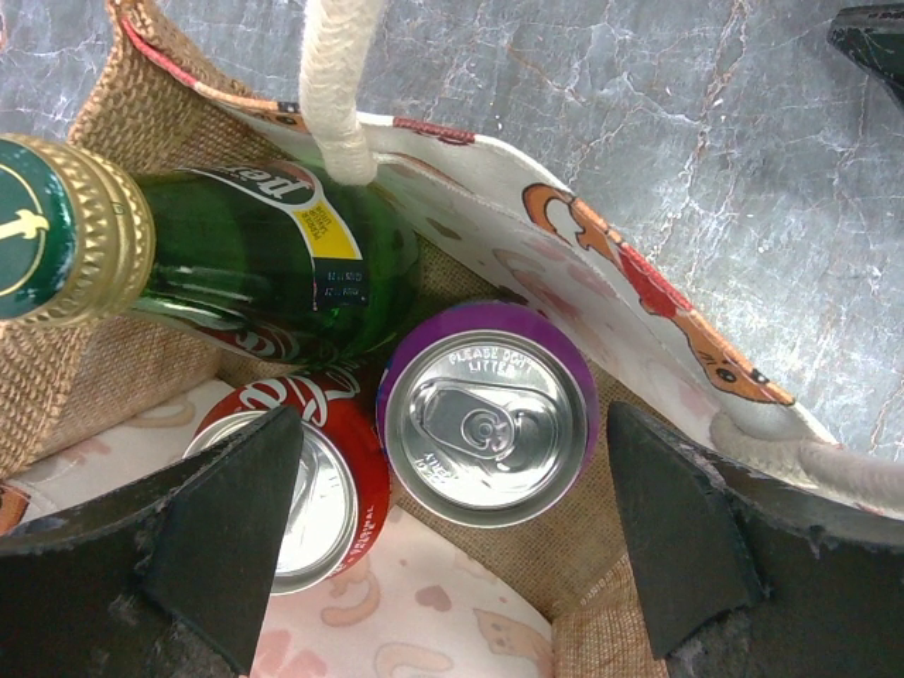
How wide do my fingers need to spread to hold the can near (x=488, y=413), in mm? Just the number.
59
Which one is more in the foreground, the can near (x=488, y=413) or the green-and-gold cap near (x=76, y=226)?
green-and-gold cap
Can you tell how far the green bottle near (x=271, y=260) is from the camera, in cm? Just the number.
13
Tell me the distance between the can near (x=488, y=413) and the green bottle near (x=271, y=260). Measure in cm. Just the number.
7
